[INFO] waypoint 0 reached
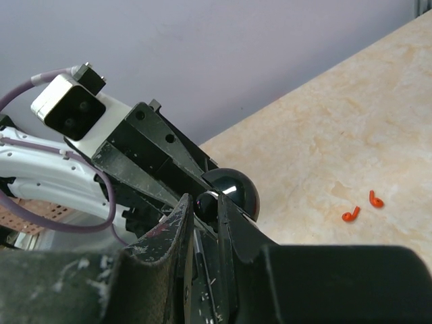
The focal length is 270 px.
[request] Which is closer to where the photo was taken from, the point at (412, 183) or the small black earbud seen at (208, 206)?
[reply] the small black earbud seen at (208, 206)
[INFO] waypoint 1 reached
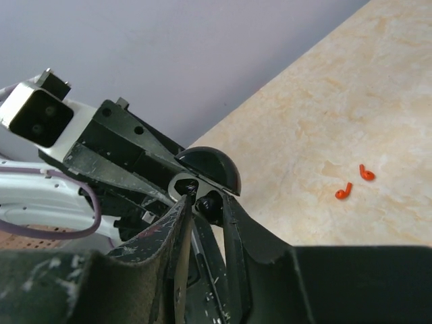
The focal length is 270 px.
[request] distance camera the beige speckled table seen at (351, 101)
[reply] 50.4 cm
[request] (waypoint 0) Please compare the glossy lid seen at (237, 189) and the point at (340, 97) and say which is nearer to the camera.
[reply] the glossy lid seen at (237, 189)
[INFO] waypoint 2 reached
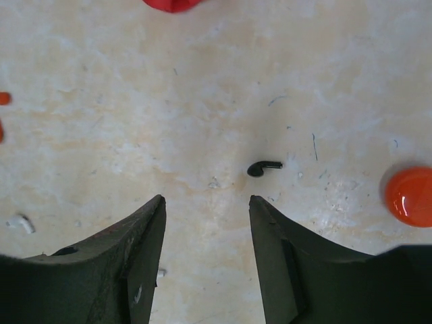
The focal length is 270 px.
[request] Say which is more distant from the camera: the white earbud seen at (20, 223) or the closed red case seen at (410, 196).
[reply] the white earbud
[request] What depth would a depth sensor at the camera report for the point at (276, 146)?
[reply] 24.7 cm
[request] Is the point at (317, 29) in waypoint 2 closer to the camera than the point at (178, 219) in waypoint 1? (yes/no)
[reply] no
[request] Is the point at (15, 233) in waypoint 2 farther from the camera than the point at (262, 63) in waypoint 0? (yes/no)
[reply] no
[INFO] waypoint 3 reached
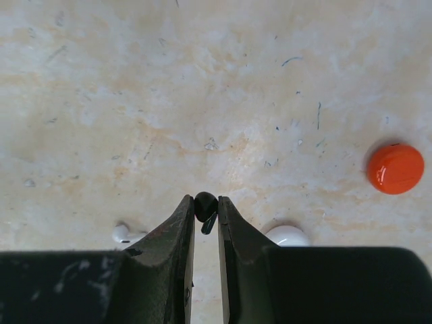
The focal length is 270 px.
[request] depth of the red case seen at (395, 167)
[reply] 23.8 cm
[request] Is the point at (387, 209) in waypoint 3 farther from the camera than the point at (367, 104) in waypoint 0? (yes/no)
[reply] no
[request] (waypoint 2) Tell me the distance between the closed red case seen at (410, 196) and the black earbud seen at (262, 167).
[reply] 12.1 cm
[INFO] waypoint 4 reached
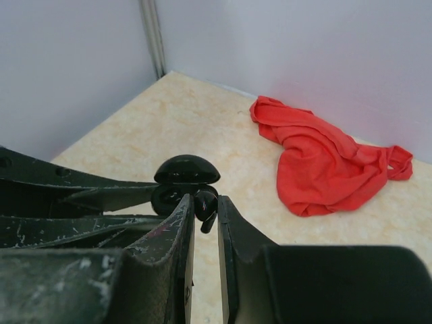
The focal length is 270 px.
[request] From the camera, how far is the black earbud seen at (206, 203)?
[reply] 14.5 cm
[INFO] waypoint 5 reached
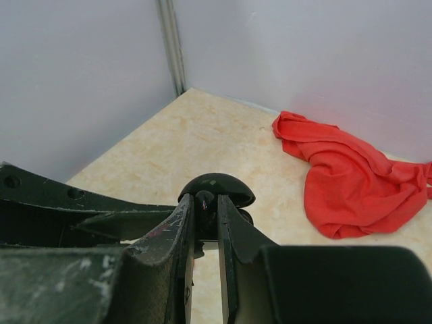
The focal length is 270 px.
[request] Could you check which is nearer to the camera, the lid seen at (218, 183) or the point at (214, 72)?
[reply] the lid seen at (218, 183)
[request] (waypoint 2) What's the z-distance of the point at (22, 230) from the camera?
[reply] 32.6 cm
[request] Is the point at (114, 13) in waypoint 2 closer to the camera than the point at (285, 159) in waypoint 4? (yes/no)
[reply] yes
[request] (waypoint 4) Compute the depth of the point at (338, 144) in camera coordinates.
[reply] 53.1 cm
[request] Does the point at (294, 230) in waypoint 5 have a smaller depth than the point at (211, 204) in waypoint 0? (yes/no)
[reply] no
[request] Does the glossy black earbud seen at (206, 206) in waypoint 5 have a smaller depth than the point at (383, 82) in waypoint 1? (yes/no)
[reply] yes
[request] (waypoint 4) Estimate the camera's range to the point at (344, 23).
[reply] 51.9 cm
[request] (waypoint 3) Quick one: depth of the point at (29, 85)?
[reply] 21.6 cm
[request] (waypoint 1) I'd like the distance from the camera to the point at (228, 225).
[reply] 12.1 cm
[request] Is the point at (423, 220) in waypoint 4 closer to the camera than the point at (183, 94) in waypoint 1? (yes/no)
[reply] yes
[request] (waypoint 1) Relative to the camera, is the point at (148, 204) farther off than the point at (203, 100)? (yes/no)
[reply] no
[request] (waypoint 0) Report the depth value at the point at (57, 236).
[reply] 79.7 cm
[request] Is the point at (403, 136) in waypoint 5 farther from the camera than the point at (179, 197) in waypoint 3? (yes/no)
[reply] yes
